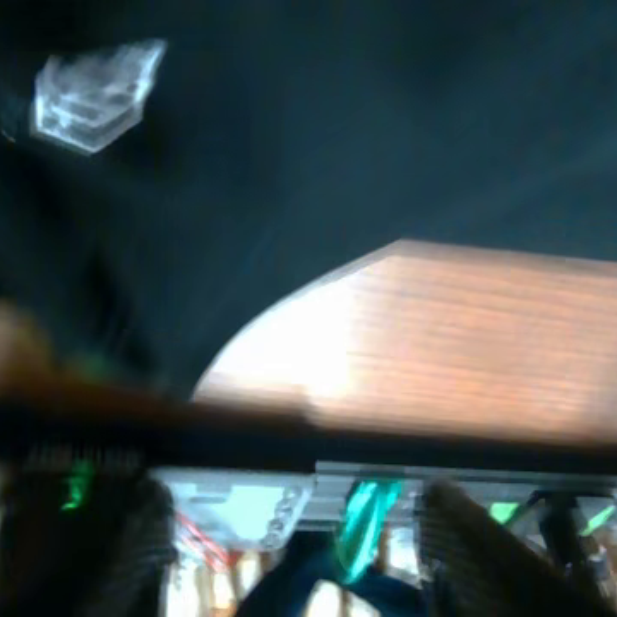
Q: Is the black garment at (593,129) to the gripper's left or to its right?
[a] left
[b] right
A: b
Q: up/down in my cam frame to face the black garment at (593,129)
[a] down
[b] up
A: b
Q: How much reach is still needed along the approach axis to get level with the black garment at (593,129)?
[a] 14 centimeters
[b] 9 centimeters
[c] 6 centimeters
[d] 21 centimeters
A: b
